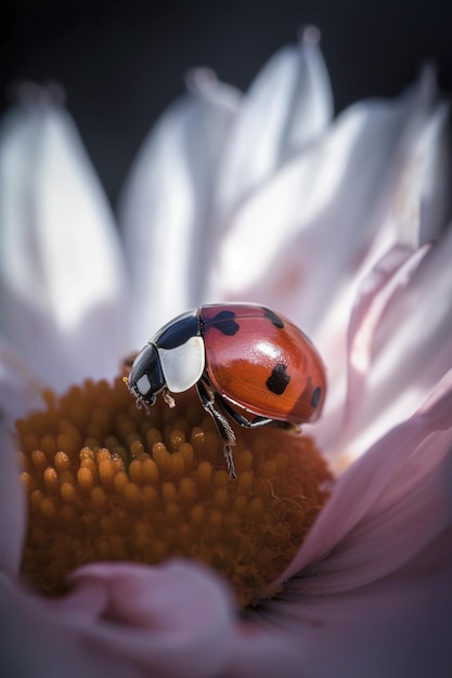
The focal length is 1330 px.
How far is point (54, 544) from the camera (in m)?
0.045
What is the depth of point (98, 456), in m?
0.047
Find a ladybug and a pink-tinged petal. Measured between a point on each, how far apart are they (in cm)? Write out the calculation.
Ladybug: at (233, 368), depth ~ 4.6 cm
Pink-tinged petal: at (175, 204), depth ~ 6.3 cm
Gap across the image ~ 0.8 cm
Depth gap = 6.3 - 4.6 = 1.7 cm
Straight-line distance = sqrt(gap across the image**2 + depth gap**2) = sqrt(0.8**2 + 1.7**2) = 1.9 cm
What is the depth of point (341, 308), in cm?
5.7
